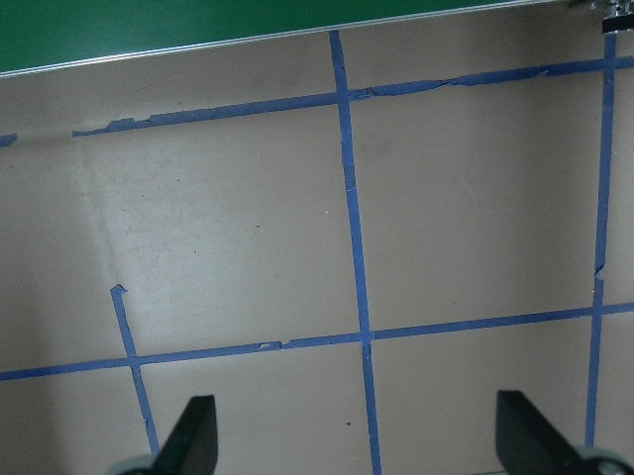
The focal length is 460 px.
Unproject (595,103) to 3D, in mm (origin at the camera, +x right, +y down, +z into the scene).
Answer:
(251, -122, 418)

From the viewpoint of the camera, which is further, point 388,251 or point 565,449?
point 388,251

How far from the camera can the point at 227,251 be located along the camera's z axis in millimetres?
456

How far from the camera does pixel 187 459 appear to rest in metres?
0.114

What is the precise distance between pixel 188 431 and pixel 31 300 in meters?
0.436

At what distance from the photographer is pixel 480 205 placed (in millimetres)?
443

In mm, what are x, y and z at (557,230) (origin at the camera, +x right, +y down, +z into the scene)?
(232, -7, 451)

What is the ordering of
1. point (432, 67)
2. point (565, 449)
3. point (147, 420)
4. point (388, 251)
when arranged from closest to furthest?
point (565, 449), point (432, 67), point (388, 251), point (147, 420)

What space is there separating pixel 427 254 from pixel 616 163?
19.6cm

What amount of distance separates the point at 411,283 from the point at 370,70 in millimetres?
209

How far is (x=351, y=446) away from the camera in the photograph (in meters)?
0.520

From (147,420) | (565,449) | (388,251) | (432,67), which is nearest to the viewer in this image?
(565,449)

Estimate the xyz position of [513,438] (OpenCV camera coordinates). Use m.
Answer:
(0.056, 0.058, 0.132)

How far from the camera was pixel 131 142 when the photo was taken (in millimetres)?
426

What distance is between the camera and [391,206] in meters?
0.443

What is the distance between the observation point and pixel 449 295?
469 millimetres

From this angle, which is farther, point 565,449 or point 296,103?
point 296,103

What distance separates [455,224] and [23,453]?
0.546 m

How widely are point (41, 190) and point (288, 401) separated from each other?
33.0 cm

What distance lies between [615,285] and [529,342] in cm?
10.3

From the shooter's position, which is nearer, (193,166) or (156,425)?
(193,166)

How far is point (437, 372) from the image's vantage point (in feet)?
1.620

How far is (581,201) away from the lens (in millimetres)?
443
